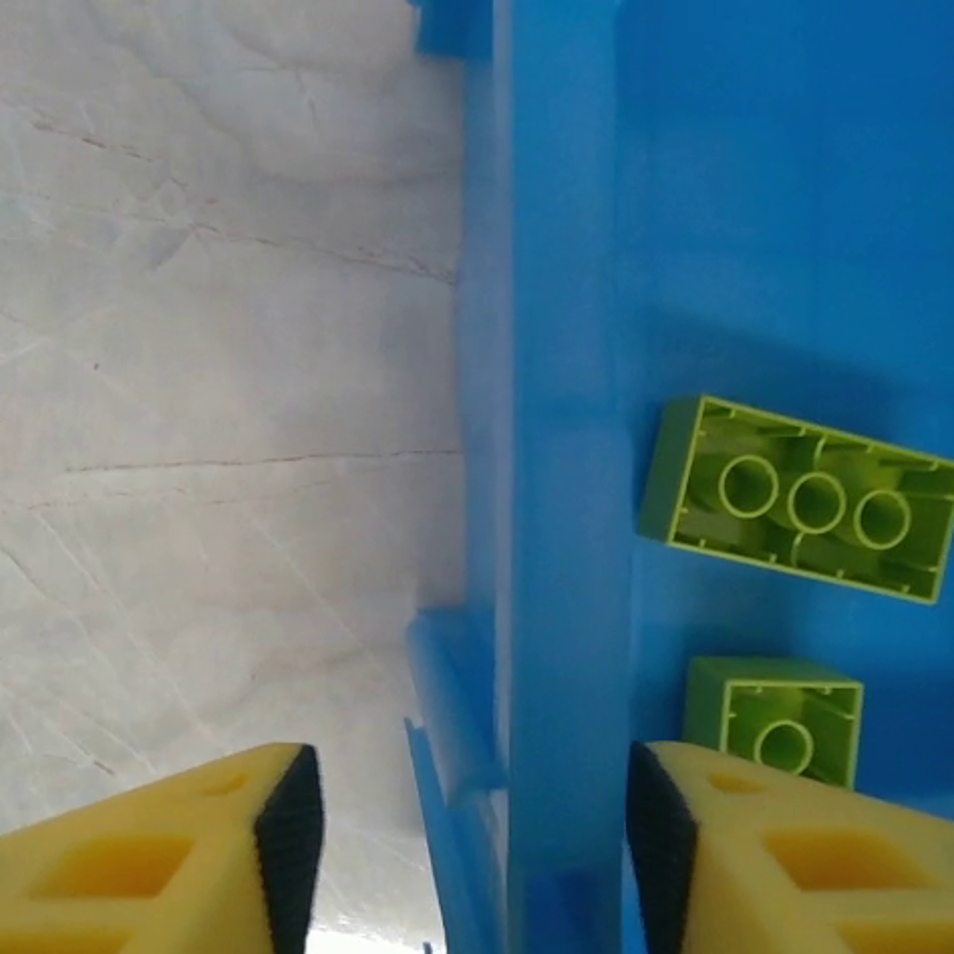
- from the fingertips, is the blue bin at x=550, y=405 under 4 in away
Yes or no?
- Yes
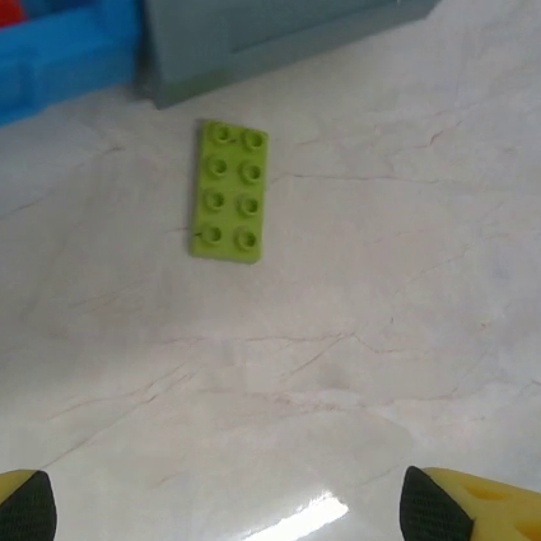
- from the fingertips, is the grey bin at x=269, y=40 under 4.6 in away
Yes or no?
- No
